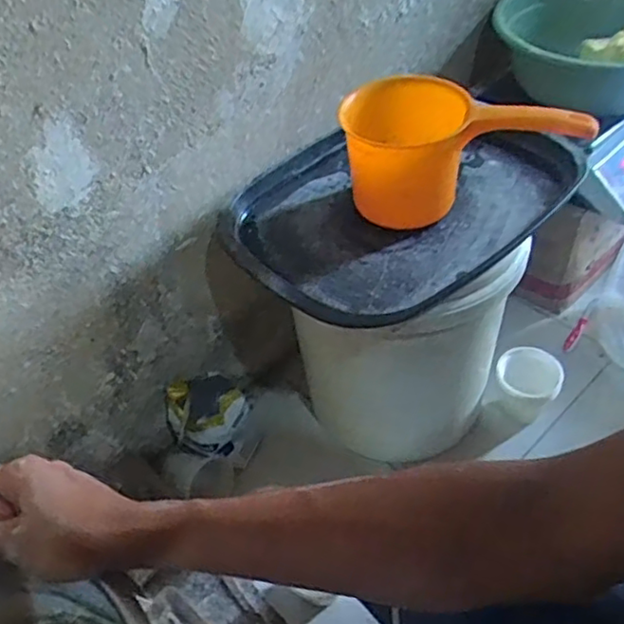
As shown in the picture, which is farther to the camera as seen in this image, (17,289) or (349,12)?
(349,12)

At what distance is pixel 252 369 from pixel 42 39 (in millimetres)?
563

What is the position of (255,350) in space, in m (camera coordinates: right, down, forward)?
(-0.084, 0.057, 0.986)

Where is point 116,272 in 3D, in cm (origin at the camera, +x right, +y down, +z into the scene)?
(-22.4, -4.5, 75.7)

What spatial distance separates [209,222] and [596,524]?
1.960 ft

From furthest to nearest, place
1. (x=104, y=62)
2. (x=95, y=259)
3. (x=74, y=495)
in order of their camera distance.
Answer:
(x=95, y=259) > (x=104, y=62) > (x=74, y=495)

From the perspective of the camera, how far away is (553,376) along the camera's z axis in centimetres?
97.6

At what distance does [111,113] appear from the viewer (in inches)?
26.29

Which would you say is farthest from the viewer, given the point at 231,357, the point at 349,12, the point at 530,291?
the point at 530,291

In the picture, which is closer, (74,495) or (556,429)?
(74,495)

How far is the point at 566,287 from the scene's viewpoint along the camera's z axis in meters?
1.130

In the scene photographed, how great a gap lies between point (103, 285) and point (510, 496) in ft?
1.789

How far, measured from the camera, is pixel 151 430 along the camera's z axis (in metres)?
0.914

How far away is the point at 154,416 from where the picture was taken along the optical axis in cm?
91.1

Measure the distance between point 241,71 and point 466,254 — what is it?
33.3 cm

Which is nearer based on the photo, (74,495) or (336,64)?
(74,495)

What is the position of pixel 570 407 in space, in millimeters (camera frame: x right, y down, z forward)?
(406, 150, 1037)

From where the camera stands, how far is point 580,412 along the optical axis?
1.034m

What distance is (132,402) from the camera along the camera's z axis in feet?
2.870

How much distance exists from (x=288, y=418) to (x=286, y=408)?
1.8 cm

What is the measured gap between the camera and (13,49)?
57.6 centimetres

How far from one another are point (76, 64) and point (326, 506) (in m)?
0.478

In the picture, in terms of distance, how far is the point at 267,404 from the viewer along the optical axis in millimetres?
998
